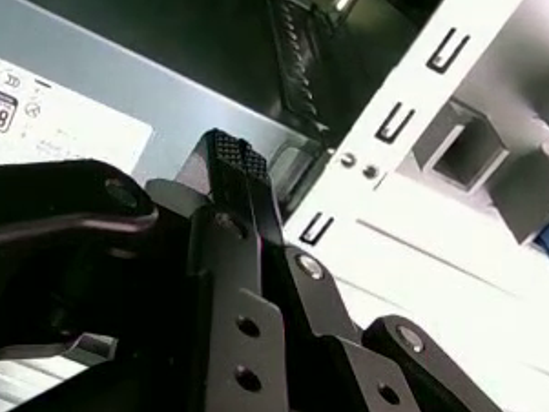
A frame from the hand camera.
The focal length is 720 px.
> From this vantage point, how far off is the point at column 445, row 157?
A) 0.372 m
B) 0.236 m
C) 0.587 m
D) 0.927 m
A)
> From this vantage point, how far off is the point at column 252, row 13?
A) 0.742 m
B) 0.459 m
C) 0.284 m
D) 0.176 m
C)
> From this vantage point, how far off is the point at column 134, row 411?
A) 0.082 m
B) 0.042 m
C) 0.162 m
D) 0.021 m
A)
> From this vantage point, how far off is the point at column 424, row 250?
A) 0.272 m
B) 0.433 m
B)
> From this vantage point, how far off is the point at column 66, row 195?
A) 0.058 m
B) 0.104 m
B)
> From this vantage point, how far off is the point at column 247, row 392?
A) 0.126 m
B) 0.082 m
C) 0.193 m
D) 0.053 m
B)
